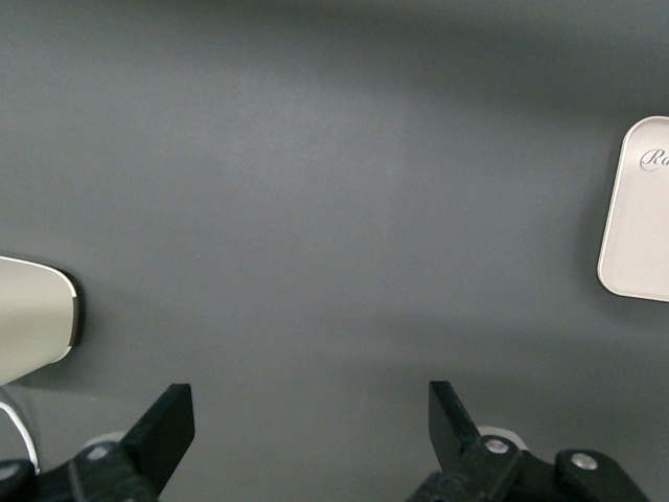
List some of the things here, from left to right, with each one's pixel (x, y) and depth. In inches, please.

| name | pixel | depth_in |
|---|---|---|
| cream plastic device | [39, 303] | 19.0 |
| cream plastic device | [633, 260] | 19.8 |

